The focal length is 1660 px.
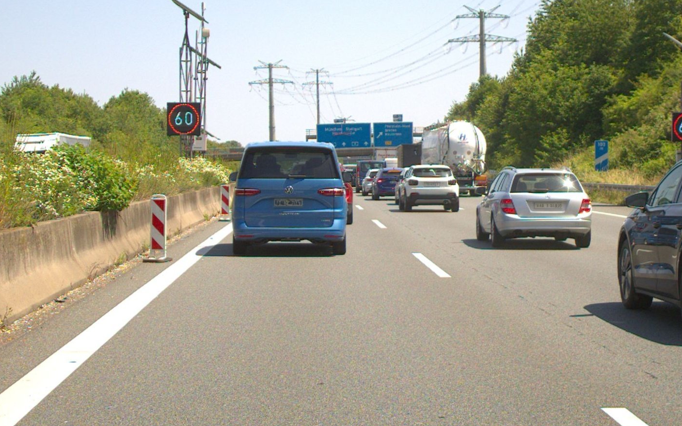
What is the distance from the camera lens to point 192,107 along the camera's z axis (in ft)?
182

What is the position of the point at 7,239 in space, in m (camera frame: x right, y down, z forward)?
(-3.14, 0.25, 15.66)

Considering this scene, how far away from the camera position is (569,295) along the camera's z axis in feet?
62.2

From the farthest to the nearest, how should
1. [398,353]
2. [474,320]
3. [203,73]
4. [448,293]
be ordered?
[203,73] > [448,293] > [474,320] > [398,353]

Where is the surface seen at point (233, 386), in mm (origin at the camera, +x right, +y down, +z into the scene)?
(-720, 1157, 11134)

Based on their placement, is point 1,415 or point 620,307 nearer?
point 1,415

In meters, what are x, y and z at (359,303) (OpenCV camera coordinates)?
(0.20, 0.96, 17.85)

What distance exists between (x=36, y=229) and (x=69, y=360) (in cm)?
473

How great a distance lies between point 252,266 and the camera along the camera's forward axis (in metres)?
24.2

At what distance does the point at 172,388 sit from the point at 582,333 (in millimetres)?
5007

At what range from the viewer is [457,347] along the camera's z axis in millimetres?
13733

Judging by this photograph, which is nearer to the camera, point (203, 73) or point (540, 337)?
point (540, 337)

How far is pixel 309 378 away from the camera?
11610 mm

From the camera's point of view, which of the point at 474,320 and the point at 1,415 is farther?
the point at 474,320

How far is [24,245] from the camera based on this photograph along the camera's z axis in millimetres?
16450

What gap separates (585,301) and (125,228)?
358 inches

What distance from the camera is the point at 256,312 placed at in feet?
55.0

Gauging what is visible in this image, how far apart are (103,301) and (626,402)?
8.30 meters

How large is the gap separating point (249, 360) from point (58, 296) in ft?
17.2

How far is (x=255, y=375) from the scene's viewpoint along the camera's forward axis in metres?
11.8

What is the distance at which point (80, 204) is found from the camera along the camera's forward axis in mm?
20748

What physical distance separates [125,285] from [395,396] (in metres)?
9.65

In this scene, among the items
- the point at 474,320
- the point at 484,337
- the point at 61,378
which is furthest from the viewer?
the point at 474,320
